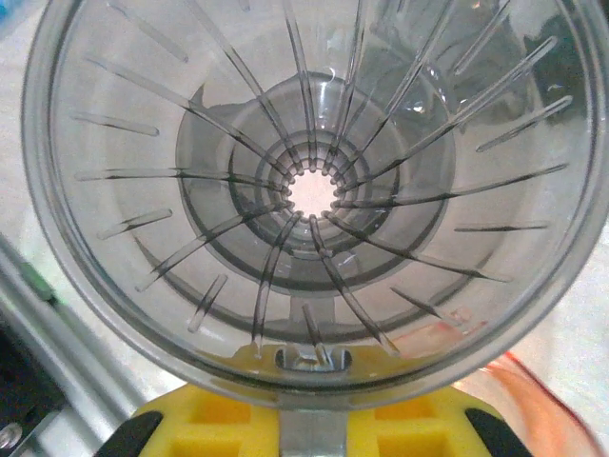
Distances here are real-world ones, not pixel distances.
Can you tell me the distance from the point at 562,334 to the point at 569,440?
0.196 ft

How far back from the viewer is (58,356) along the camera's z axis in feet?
0.872

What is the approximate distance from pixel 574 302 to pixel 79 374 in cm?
33.7

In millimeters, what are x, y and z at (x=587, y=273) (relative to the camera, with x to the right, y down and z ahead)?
(188, 29, 243)

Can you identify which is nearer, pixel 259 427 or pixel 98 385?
pixel 259 427

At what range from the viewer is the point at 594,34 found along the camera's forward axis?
61 mm

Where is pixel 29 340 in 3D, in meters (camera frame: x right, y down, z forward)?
(-0.199, 0.081, 0.272)

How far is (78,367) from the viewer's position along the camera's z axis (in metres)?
0.263

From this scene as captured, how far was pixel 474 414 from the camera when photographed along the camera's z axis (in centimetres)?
6.1

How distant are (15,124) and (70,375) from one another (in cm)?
23.5

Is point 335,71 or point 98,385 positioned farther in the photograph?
point 98,385

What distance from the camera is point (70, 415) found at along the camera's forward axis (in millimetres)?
254

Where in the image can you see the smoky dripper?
[190,190]

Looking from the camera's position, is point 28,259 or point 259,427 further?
point 28,259

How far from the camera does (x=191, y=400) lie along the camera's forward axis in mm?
67

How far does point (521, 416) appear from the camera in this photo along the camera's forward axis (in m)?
0.222

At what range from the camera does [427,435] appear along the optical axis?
0.189 ft
